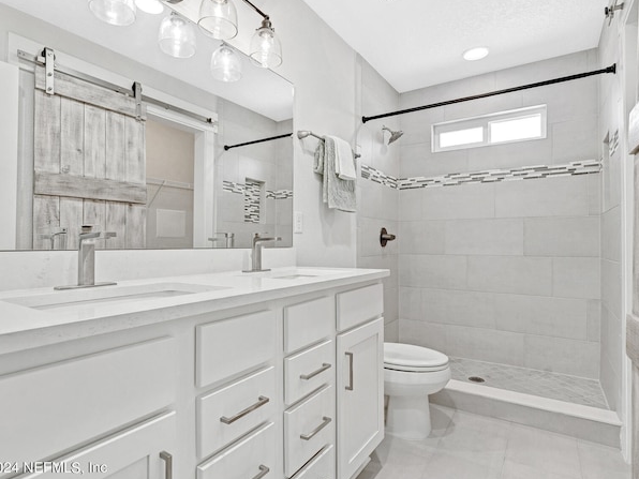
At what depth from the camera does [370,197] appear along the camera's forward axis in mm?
2902

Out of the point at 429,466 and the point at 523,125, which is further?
the point at 523,125

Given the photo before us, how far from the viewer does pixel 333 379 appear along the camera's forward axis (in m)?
1.37

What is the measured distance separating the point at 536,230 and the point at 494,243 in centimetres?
31

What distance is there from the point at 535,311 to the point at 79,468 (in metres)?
3.01

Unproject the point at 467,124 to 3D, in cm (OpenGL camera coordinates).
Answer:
(126, 97, -317)

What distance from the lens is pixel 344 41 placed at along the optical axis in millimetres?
2581

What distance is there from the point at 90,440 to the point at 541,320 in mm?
2999

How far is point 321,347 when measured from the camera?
4.24 feet

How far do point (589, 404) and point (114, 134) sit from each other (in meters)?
2.79

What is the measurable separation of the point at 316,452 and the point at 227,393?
1.81 feet

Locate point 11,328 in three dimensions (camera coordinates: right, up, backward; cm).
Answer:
(-47, -13, -57)

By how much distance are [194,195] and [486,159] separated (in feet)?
7.96

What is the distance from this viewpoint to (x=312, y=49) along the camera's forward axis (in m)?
2.24

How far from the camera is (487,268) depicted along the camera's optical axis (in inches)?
119

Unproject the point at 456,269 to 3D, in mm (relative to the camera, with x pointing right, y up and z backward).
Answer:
(1146, -250, -3148)

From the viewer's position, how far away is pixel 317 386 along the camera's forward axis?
127cm

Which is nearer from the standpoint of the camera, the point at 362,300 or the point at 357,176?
the point at 362,300

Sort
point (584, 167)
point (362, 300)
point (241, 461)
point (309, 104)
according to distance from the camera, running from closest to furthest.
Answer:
1. point (241, 461)
2. point (362, 300)
3. point (309, 104)
4. point (584, 167)

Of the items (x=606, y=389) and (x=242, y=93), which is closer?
(x=242, y=93)

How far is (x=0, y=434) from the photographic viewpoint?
1.77 feet

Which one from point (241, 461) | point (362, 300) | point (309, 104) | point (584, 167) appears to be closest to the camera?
point (241, 461)

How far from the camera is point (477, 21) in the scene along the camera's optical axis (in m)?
2.37
